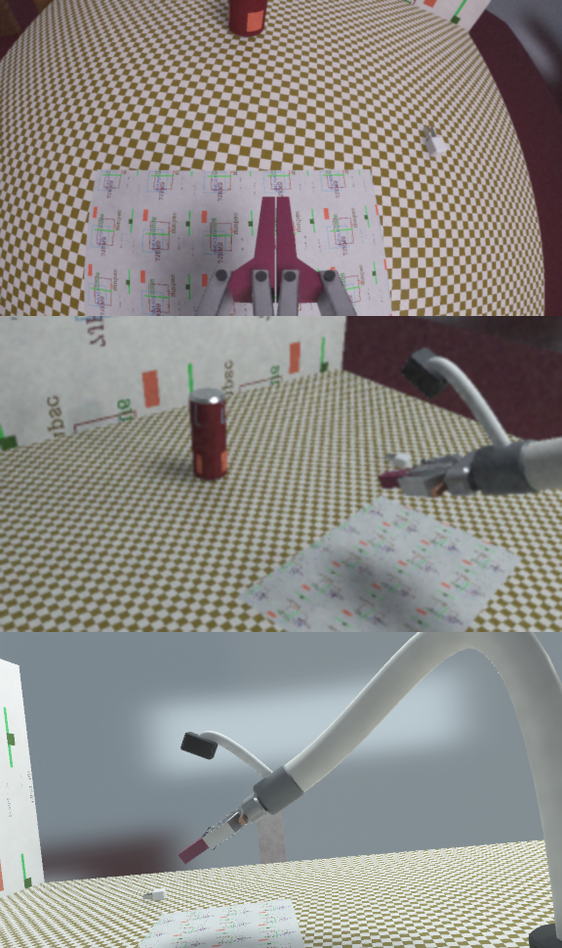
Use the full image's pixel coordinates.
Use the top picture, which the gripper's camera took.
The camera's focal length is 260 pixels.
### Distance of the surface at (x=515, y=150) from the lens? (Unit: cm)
34.4 cm

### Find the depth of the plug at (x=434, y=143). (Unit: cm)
28.8 cm

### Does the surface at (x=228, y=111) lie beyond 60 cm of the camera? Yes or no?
no

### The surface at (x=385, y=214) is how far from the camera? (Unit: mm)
255 mm

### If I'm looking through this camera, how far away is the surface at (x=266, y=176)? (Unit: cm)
25.5 cm

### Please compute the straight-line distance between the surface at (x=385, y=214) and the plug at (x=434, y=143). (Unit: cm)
11.9 cm

